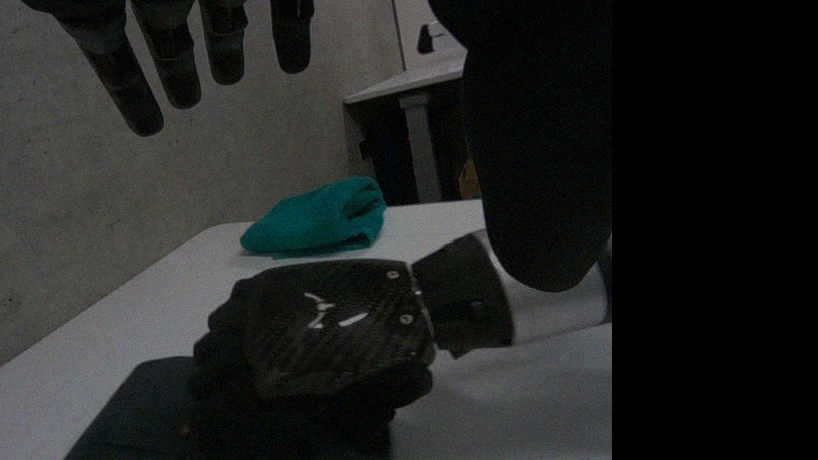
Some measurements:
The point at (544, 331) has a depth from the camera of 23.1 centimeters.
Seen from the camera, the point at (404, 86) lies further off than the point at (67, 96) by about 92.3 centimeters.
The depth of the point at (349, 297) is 22.7 centimeters.
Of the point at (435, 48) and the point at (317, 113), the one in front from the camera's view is the point at (317, 113).
